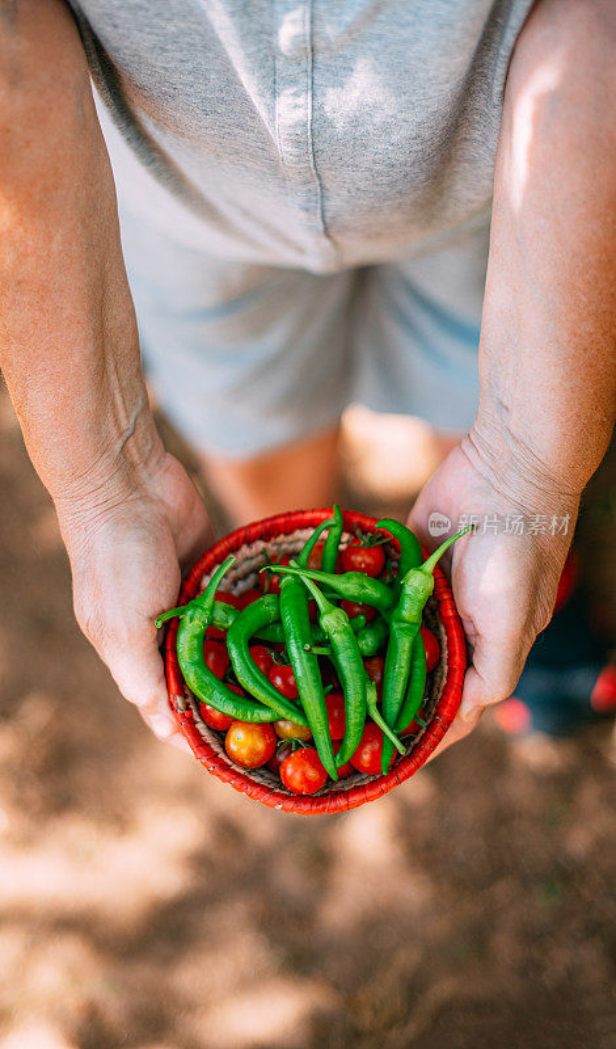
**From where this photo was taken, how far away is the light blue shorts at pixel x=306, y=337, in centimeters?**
about 117.0 centimeters

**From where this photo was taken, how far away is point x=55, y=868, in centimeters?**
about 129.0 centimeters

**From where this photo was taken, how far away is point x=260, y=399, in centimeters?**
about 120.6 centimeters

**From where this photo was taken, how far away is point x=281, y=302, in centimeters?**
about 110.5 centimeters

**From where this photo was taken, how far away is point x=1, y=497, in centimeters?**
about 154.5 centimeters

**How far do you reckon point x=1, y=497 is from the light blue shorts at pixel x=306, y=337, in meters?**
about 0.574 meters

